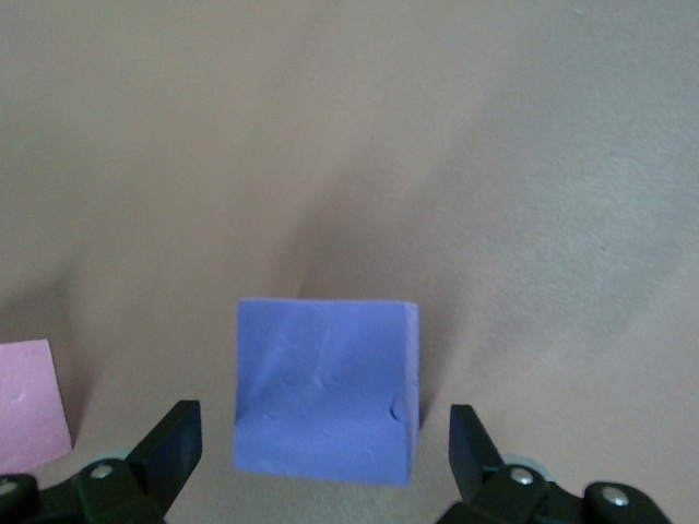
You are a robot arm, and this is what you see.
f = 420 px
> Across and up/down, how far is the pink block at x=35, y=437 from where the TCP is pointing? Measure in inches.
5.9 inches left, 1.1 inches down
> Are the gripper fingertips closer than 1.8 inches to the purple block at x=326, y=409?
Yes
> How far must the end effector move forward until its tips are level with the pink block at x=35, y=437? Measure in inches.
1.8 inches
